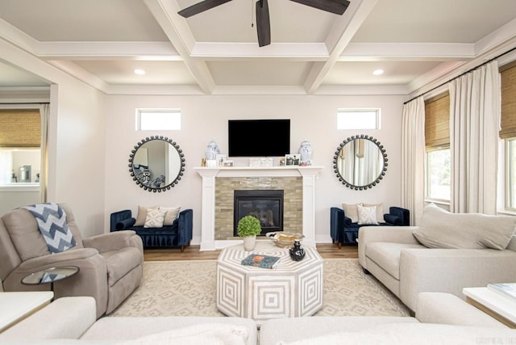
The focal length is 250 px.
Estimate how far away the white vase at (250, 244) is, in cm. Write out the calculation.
Endpoints: (249, 235), (249, 251)
Actual size ≈ 15.9 cm
Apparent size = 251 - 235 = 16 px
Depth = focal length · actual size / apparent size = 250 · 15.9 / 16 = 248.4 cm
